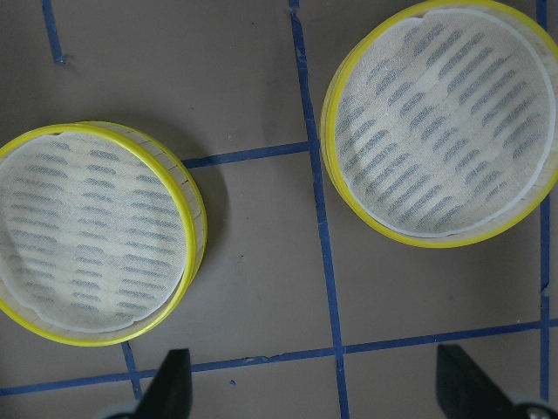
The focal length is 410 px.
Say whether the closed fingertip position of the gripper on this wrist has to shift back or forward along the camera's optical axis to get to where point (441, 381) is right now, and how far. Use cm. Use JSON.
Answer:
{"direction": "back", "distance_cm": 1.9}

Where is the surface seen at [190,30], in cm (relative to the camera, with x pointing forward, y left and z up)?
(40.0, 8.9, 17.6)

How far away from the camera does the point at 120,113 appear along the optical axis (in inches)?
16.42

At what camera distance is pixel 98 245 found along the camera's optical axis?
0.412 m

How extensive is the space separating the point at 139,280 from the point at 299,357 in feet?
0.663

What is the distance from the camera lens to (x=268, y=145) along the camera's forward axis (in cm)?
42.3

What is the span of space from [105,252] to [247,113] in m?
0.203

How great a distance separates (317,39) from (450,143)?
0.165m

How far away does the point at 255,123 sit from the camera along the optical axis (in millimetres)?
418

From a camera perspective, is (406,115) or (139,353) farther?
(139,353)

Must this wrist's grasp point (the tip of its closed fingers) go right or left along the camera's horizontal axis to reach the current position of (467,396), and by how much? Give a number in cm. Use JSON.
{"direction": "right", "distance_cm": 4.5}

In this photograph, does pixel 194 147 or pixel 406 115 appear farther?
pixel 194 147

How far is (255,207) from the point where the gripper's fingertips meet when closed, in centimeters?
28.5

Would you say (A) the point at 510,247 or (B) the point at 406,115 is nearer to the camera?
(B) the point at 406,115

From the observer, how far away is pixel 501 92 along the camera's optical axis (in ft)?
1.254

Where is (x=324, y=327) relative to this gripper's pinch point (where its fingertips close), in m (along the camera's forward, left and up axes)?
(0.304, -0.038, -0.077)

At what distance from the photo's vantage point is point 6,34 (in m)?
0.403

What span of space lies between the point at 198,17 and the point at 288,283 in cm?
29.0

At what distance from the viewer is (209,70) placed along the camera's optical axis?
407 mm

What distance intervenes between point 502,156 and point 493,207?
0.165 feet

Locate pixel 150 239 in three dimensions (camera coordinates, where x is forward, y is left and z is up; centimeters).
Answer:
(41.1, 13.2, -3.0)

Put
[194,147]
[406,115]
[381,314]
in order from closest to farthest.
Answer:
[406,115], [194,147], [381,314]

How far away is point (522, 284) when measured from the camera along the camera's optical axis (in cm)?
45.0

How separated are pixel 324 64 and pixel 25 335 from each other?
0.454m

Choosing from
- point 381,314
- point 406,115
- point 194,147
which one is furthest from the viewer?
point 381,314

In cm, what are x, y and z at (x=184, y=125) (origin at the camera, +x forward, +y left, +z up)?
(41.9, 9.9, 8.7)

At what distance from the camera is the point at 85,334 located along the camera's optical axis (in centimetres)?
41.6
